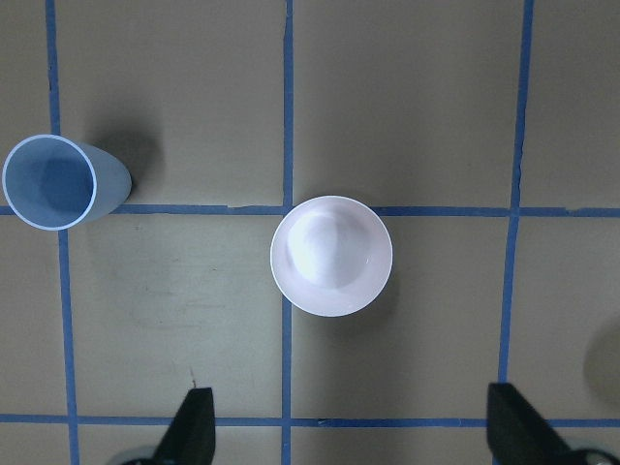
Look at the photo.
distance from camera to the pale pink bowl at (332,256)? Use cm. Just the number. 47.3
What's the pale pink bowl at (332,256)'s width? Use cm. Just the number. 12.0
